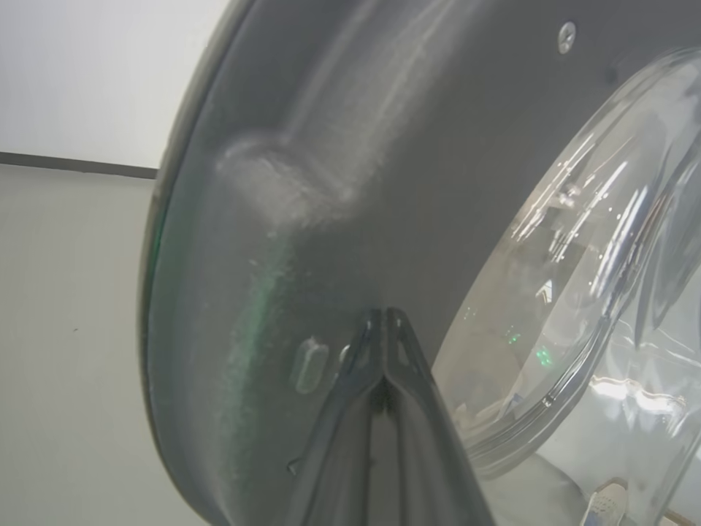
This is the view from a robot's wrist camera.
I'd like the distance from the camera to point 131,441. (Unit: cm) Use a full sentence. Point 131,441 appears at a camera distance of 54 cm.
How far away from the viewer does point 67,421 sit, in cm? Use a full sentence. From where the picture was taken, point 67,421 is about 54 cm away.
Give me the depth of point 99,408. (Unit: cm) Use a full sentence. Point 99,408 is at a depth of 55 cm.
From where this photo was taken, how far away is point 66,448, in cm? Use a full sentence. In this image, the depth of point 66,448 is roughly 52 cm.
Tell me if point 92,471 is nearer to the camera than 100 cm. Return a boolean. true
Estimate how far from the lens point 138,502 is. (Unit: cm) Use a full sentence. The depth of point 138,502 is 49 cm.
